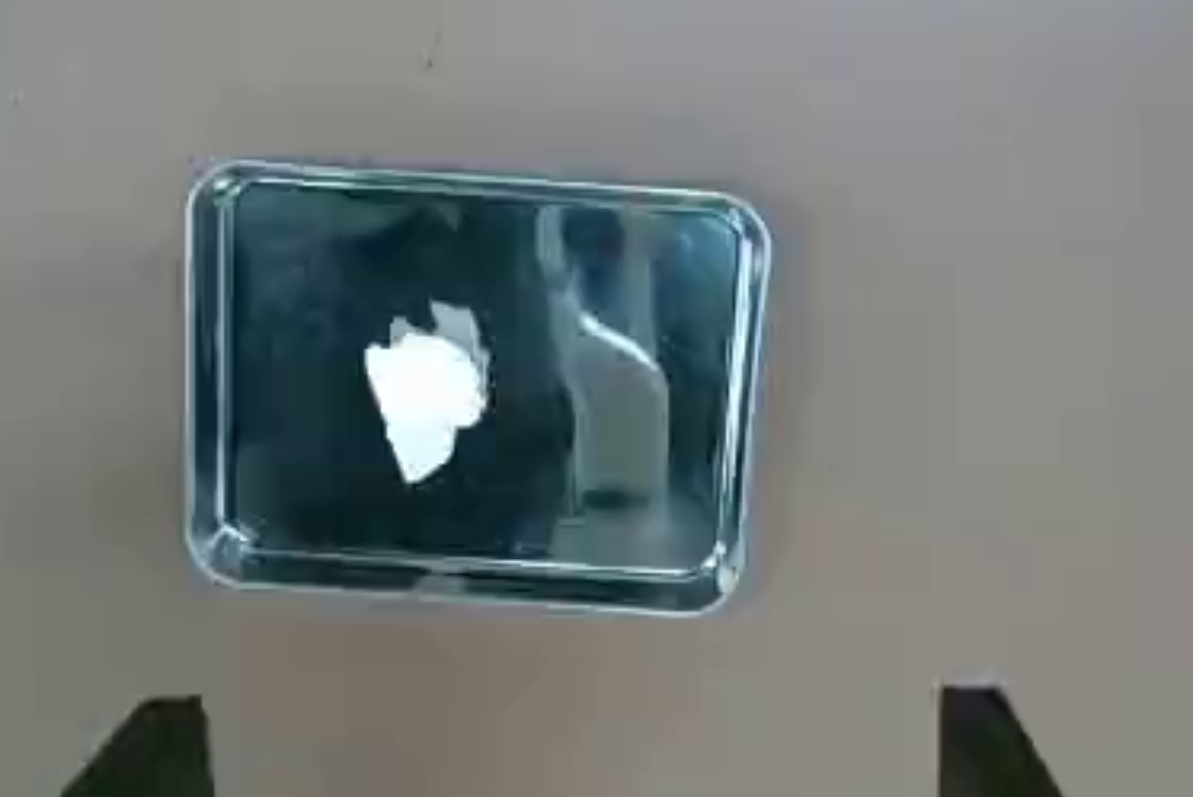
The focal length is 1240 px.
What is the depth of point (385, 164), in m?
0.575
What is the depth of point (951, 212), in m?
0.576
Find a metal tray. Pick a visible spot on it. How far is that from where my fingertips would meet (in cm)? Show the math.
Where the fingertips would meet: pixel (585, 699), depth ≈ 15.6 cm
Metal tray: pixel (474, 385), depth ≈ 58.6 cm
Ahead = object depth − fingertip depth = 58.6 − 15.6 = 43.0 cm
Right of the fingertips ≈ -7.6 cm
Down from the fingertips ≈ 0.2 cm
Total distance = √(ahead² + right² + down²) = √(43.0² + (-7.6)² + 0.2²) = 43.7 cm
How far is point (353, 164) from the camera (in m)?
0.575
